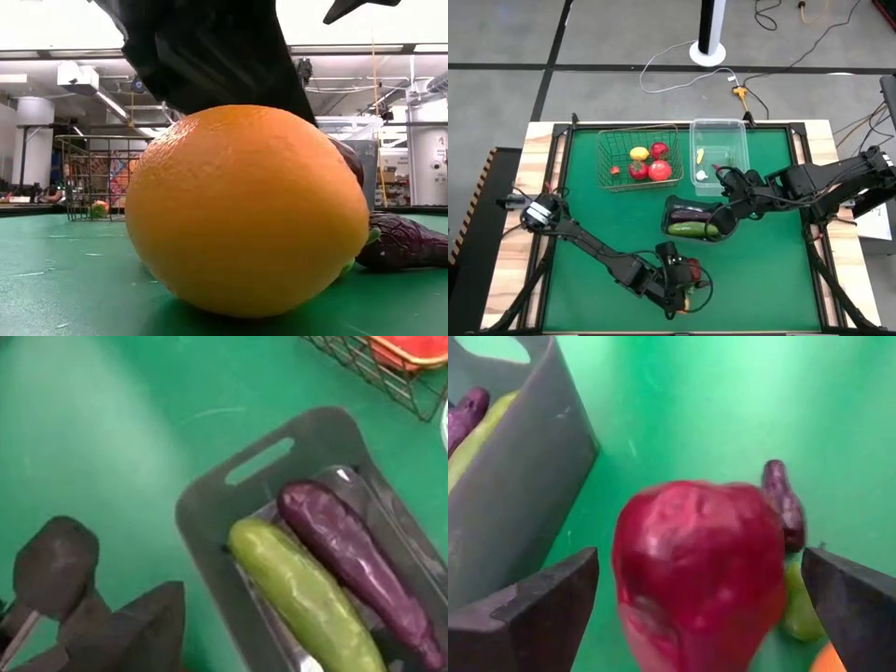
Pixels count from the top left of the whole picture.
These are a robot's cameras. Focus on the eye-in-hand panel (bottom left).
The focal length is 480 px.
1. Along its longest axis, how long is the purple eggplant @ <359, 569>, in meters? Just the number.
0.160
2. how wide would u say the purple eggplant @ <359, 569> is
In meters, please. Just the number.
0.033
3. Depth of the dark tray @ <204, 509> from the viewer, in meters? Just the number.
0.348
